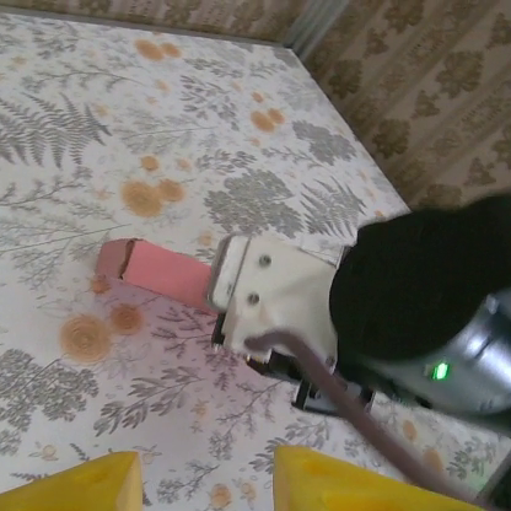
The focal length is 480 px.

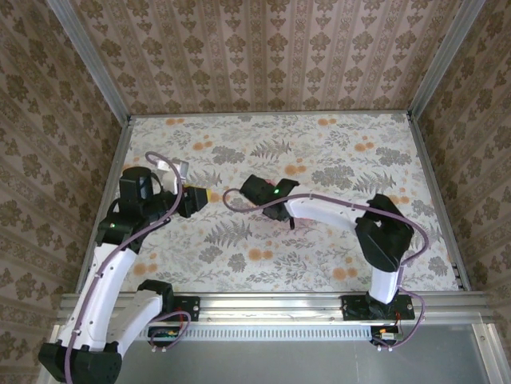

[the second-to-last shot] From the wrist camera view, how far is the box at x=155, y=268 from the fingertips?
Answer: Looks like 268mm.
